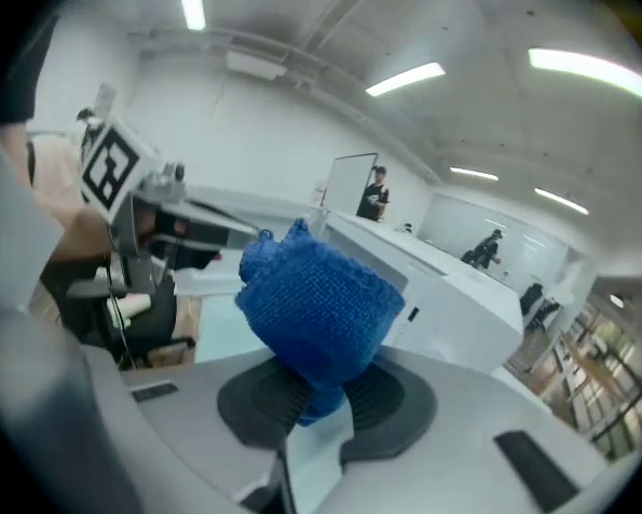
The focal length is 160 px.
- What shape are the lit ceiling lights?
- The ceiling lights are long, narrow rectangles.
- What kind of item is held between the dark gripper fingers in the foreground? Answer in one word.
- Cloth
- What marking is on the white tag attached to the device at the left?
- It has a black and white square marker pattern, like a blocky code.
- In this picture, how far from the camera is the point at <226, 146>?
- 252 cm
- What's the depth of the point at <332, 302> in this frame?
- 7 cm
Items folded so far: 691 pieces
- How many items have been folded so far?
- 691 pieces
